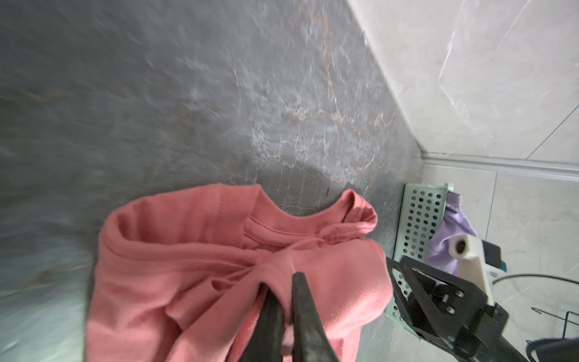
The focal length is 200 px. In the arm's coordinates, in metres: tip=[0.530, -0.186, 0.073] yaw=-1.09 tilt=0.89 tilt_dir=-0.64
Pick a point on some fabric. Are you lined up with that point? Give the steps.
Fabric: at (191, 248)
Going straight down, the gripper lands at: (240, 260)
Error right in the picture ≈ -0.024 m
Error up in the picture ≈ 0.014 m
Picture right, in the arm's axes = (cos(yaw), sin(yaw)) = (cos(-1.09), sin(-1.09)) = (0.462, -0.887)
Picture up, in the arm's axes = (-sin(yaw), cos(yaw)) = (0.887, 0.462)
Move = error right × picture right + error up × picture up = -0.024 × (0.462, -0.887) + 0.014 × (0.887, 0.462) = (0.001, 0.028) m
Goal = tip + move = (0.530, -0.186) + (0.001, 0.028) = (0.531, -0.158) m
Distance to move = √(0.001² + 0.028²) = 0.028 m
Lined up (within 0.02 m)? 0.028 ≥ 0.02, so no
